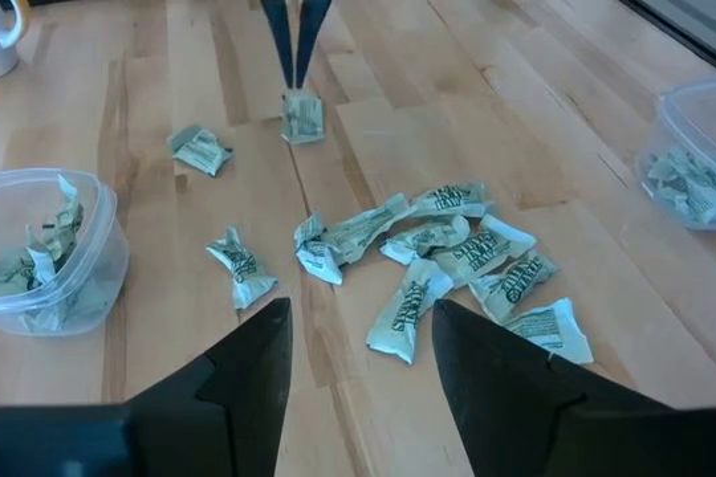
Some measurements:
the packet at x=424, y=285 camera distance: 236 mm
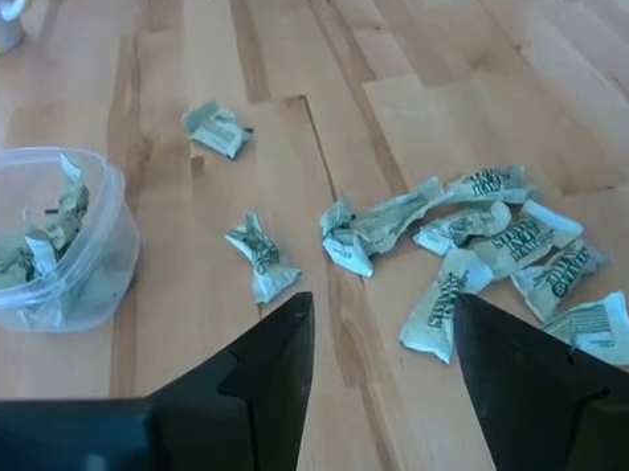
the packet at x=465, y=274 camera distance: 217 mm
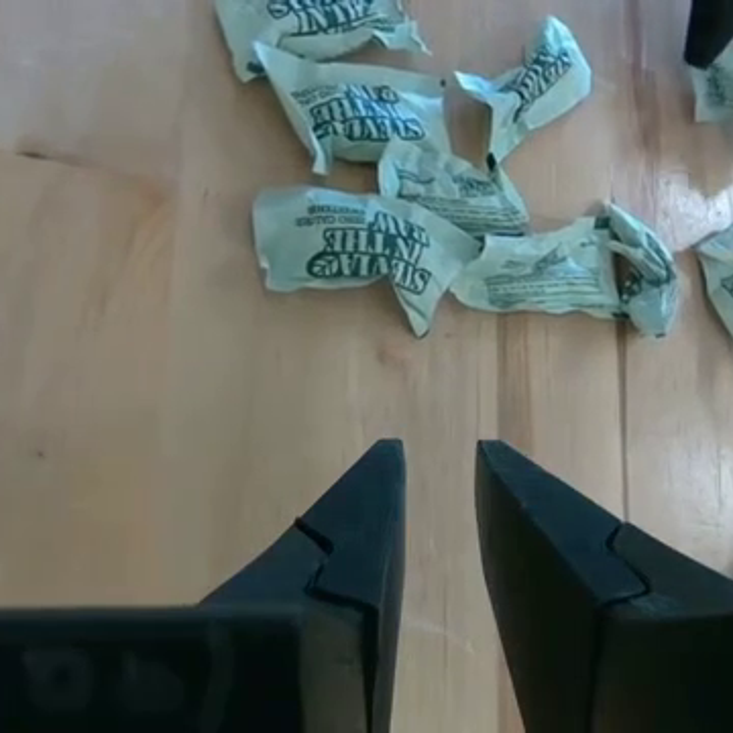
the packet at x=357, y=104 camera distance: 167 mm
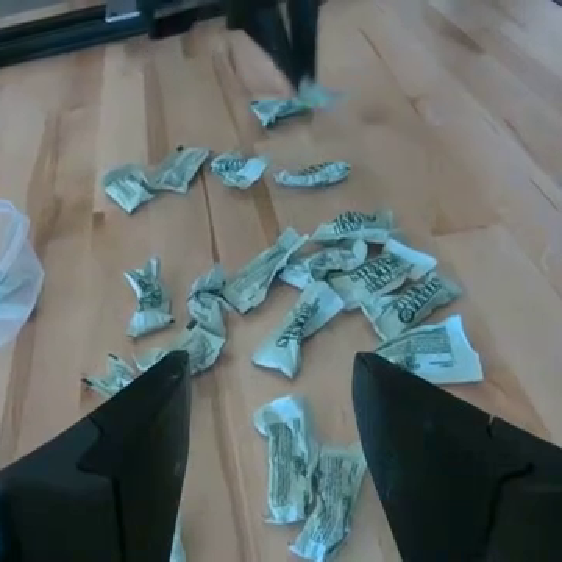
the packet at x=319, y=305 camera distance: 276 mm
